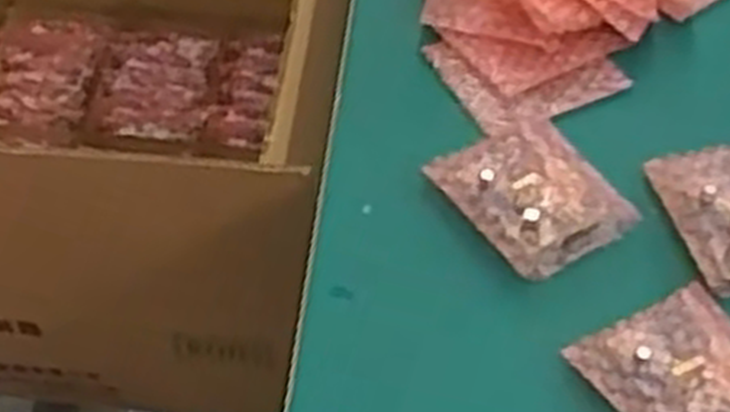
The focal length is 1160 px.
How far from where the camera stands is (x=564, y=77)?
82.7 centimetres

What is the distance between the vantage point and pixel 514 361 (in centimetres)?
68.2

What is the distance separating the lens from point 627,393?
0.65 m

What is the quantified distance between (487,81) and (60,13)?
56.6 cm

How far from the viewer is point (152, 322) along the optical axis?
969mm

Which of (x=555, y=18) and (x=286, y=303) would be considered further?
(x=286, y=303)

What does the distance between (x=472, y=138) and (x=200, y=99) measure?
430 mm

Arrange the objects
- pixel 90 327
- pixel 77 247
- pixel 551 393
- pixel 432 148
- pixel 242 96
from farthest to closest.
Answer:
pixel 242 96 → pixel 90 327 → pixel 77 247 → pixel 432 148 → pixel 551 393

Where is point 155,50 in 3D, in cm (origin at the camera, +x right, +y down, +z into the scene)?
(-21.5, -16.0, 118.6)

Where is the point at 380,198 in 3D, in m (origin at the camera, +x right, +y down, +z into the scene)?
(0.010, -0.005, 0.766)

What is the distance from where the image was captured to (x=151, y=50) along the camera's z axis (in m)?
1.19

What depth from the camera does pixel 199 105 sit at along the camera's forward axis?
3.733 ft

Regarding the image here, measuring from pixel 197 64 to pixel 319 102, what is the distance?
0.36m

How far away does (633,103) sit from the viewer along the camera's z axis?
31.98 inches

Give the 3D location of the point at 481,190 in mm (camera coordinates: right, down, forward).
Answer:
(75, -10, 744)

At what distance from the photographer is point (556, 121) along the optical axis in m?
0.81

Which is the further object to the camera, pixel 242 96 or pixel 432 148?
pixel 242 96

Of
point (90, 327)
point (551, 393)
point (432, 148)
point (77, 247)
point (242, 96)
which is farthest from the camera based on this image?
point (242, 96)

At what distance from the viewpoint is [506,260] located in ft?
2.37

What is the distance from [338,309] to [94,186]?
0.22m

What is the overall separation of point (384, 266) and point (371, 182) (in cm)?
6.5

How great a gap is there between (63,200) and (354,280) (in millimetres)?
247

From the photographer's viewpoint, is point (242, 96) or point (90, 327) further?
point (242, 96)
